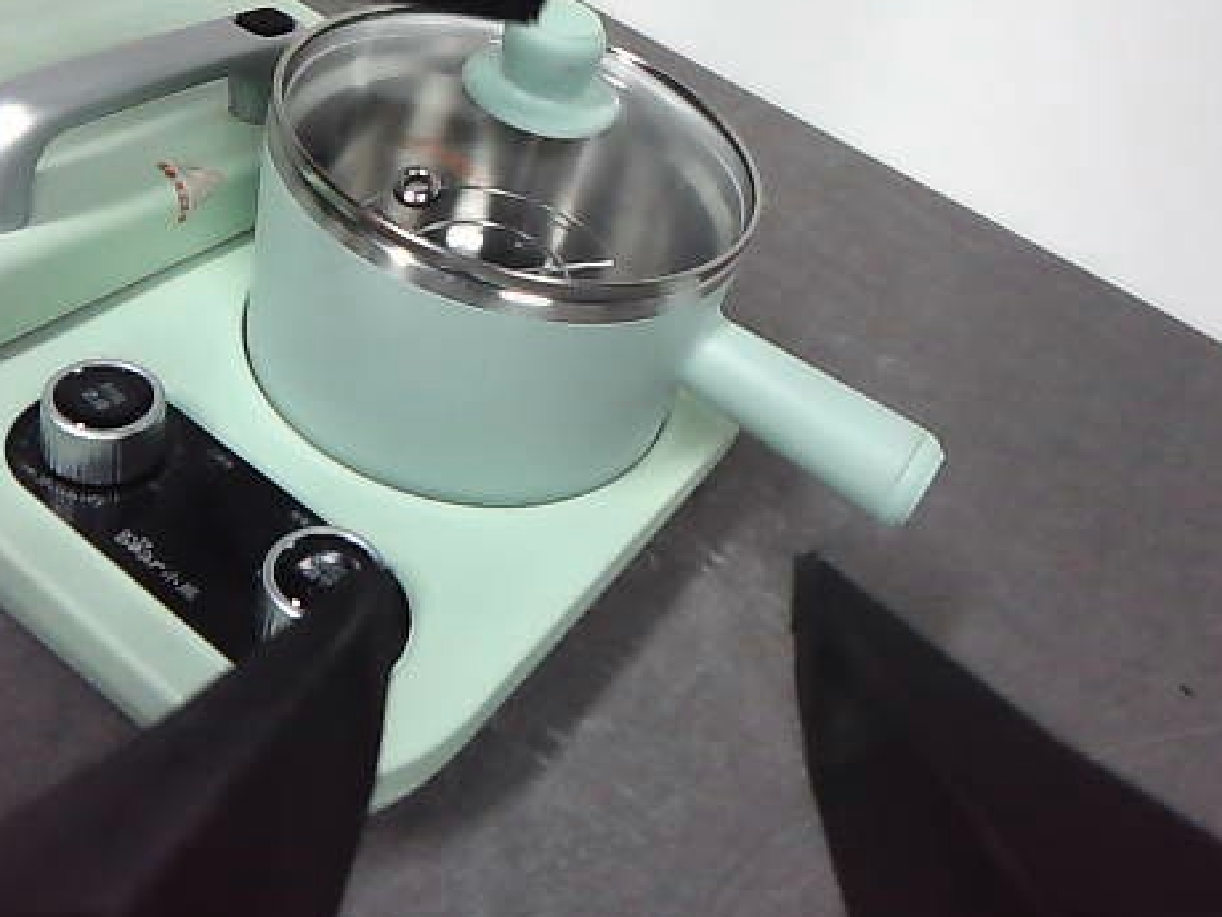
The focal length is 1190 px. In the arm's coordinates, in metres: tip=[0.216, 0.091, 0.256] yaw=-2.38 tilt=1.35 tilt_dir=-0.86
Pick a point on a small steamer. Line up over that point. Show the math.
Small steamer: pixel (468, 344)
Going straight down, the gripper lands: below the image
Error right in the image ≈ -0.009 m
Error up in the image ≈ 0.184 m
Image right, in the arm's axes = (cos(yaw), sin(yaw)) = (cos(-2.38), sin(-2.38)) = (-0.724, -0.690)
Image up, in the arm's axes = (-sin(yaw), cos(yaw)) = (0.690, -0.724)
Move = error right × image right + error up × image up = -0.009 × (-0.724, -0.690) + 0.184 × (0.690, -0.724) = (0.133, -0.127) m
New position = tip + move = (0.216, 0.091) + (0.133, -0.127) = (0.349, -0.036) m
Length of the move = √(0.133² + (-0.127)²) = 0.184 m
Lined up before the move (within 0.02 m)? 0.184 ≥ 0.02, so no
